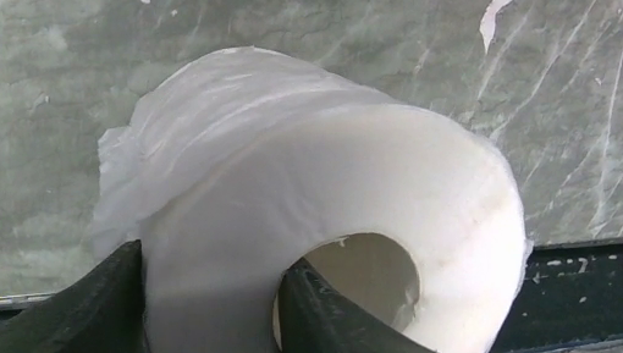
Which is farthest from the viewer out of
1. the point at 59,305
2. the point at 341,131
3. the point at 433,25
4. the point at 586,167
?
the point at 586,167

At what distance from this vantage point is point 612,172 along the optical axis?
12.16 inches

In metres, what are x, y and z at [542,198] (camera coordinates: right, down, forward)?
(0.120, 0.012, 0.296)

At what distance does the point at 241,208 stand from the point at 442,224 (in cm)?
5.0

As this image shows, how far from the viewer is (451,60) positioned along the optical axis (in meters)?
0.244

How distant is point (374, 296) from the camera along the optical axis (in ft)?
0.469

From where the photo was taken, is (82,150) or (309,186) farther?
(82,150)

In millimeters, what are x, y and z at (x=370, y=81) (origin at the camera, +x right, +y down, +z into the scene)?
(24, -40, 232)

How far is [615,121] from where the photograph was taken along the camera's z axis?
0.969ft

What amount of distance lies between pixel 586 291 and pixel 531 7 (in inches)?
7.02

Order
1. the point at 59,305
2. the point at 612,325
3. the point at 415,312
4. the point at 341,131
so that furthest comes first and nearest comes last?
the point at 612,325 > the point at 415,312 > the point at 341,131 > the point at 59,305

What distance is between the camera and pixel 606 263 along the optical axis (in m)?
0.333

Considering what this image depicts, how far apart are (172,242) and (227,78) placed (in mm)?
66

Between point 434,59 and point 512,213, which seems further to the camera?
point 434,59

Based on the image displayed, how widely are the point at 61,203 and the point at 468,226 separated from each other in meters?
0.150

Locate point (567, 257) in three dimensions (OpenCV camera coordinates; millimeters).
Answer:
(143, 46, 320)

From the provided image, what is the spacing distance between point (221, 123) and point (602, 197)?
262mm

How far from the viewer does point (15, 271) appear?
0.198 metres

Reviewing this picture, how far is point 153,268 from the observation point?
0.110 meters

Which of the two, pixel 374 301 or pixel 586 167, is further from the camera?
pixel 586 167

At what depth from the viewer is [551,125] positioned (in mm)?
280

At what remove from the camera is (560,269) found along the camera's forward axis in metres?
0.319

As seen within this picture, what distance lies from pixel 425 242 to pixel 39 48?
144 mm
